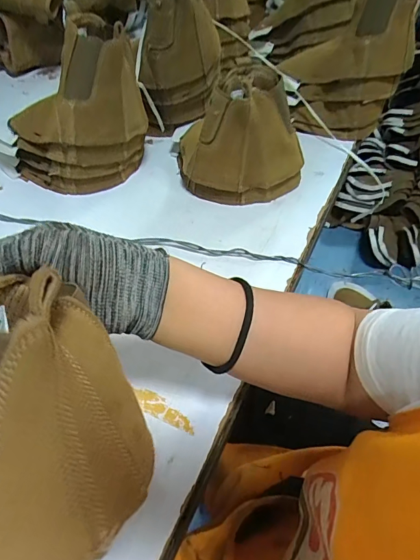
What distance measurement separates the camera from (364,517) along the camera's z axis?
23.9cm

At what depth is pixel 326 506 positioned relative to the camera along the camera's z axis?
276mm

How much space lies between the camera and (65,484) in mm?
189

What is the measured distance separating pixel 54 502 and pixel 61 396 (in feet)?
0.16

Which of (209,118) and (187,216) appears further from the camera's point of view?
(187,216)

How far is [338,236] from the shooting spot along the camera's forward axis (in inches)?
70.80

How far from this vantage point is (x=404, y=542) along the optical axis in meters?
0.21

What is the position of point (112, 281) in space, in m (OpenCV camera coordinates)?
(-0.061, 0.001, 0.249)

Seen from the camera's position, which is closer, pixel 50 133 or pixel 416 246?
pixel 50 133

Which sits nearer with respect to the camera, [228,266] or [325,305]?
[325,305]

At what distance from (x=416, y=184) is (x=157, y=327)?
5.660 feet

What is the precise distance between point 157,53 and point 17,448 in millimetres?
596

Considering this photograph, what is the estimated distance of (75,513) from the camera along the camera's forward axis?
0.19 metres

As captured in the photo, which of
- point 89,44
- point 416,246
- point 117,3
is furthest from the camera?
point 416,246

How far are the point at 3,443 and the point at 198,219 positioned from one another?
1.431ft

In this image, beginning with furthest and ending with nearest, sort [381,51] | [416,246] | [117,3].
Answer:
1. [416,246]
2. [117,3]
3. [381,51]

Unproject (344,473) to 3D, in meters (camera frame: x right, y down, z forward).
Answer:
(0.092, 0.132, 0.273)

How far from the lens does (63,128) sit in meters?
0.53

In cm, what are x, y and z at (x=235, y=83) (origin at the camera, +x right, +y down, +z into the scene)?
(3.3, -25.9, 52.8)

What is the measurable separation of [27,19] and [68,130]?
1.654ft

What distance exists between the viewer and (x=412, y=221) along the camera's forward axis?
66.11 inches

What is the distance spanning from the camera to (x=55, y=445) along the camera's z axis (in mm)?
189

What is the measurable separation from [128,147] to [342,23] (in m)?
0.57
